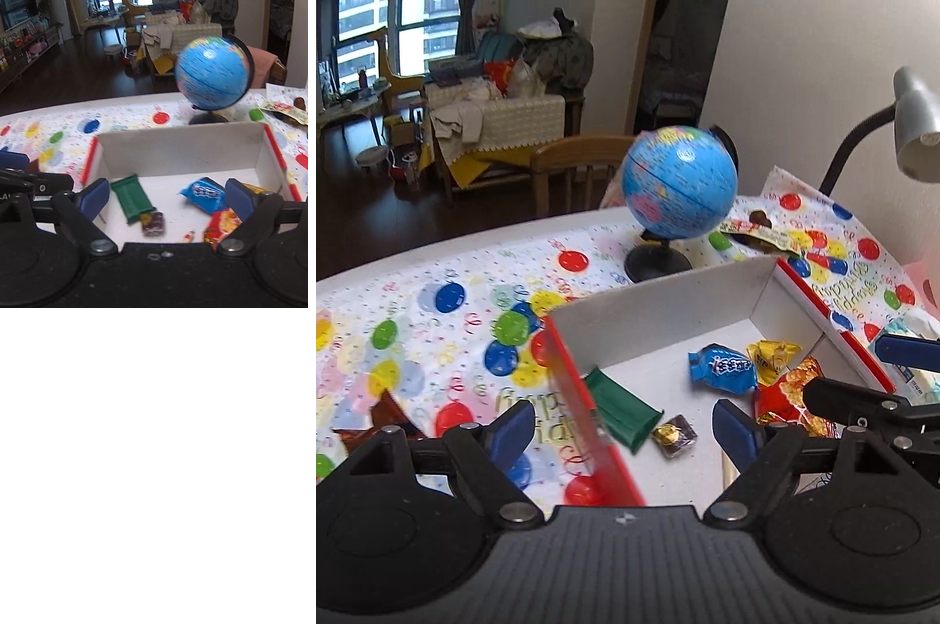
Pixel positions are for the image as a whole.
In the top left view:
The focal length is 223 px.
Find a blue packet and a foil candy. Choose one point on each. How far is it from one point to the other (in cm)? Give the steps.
Blue packet: at (203, 194), depth ≈ 32.4 cm
Foil candy: at (154, 223), depth ≈ 30.7 cm
Gap in the image plane ≈ 8.5 cm
Depth gap = 32.4 - 30.7 = 1.7 cm
Straight-line distance = √(gap in the image plane² + depth gap²) = √(8.5² + 1.7²) = 8.7 cm
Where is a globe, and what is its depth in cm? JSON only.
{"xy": [212, 76], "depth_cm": 35.3}
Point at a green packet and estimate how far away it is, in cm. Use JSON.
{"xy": [131, 198], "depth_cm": 36.1}
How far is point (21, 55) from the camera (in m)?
2.750
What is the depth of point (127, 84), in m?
2.266
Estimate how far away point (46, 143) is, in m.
0.506
